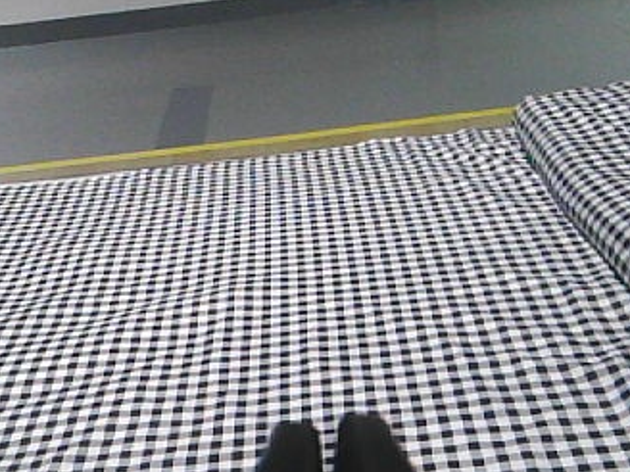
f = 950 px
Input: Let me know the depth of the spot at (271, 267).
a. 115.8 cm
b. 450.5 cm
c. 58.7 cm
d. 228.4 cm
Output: a. 115.8 cm
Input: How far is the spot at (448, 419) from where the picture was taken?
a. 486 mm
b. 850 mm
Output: b. 850 mm
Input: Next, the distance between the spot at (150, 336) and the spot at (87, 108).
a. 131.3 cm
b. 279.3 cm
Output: b. 279.3 cm
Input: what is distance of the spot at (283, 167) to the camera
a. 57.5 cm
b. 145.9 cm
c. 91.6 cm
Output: b. 145.9 cm
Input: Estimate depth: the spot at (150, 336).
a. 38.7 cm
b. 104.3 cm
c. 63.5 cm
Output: b. 104.3 cm
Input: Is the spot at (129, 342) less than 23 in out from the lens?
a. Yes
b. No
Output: b. No
